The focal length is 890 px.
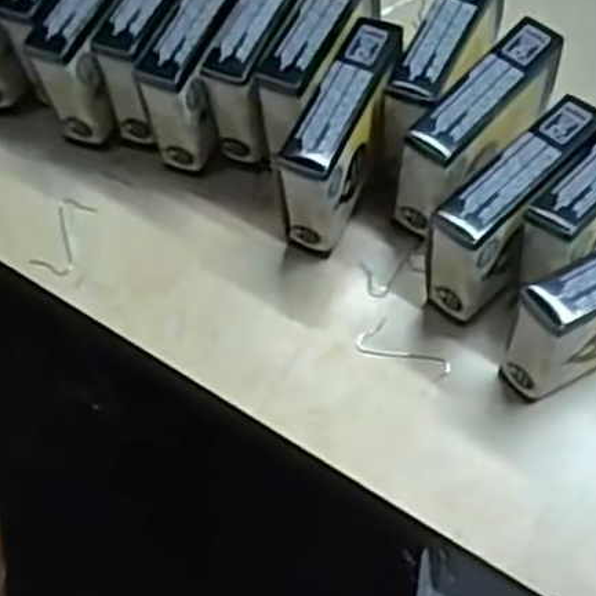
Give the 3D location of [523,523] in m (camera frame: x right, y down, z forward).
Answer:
(0.079, 0.079, 0.305)

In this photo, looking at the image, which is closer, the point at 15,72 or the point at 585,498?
the point at 585,498

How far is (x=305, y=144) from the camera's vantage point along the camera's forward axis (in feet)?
1.046

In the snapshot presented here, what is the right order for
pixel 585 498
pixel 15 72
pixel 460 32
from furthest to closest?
1. pixel 15 72
2. pixel 460 32
3. pixel 585 498

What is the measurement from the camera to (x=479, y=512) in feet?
1.011

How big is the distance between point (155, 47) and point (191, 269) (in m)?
0.085

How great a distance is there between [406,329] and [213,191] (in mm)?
103

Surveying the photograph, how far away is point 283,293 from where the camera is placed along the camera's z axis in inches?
13.96

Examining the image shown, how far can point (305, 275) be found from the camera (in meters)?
0.358

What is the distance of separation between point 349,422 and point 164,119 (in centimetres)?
13.9

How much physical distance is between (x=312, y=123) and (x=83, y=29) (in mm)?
100

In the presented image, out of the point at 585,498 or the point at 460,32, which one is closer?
the point at 585,498

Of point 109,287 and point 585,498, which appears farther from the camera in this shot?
point 109,287

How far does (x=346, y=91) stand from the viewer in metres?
0.330

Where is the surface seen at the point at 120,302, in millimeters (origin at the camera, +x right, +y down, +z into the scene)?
(-71, 2, 357)

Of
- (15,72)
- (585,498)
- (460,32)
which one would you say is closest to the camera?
(585,498)

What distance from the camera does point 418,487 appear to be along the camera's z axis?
31.4cm

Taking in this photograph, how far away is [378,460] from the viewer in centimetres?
31.9

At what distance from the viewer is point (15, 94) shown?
15.59 inches

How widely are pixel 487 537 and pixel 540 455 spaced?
0.121ft

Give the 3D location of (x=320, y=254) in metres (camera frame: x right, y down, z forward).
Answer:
(0.009, -0.017, 0.360)

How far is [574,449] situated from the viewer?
318 mm

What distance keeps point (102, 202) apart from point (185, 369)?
0.089 metres
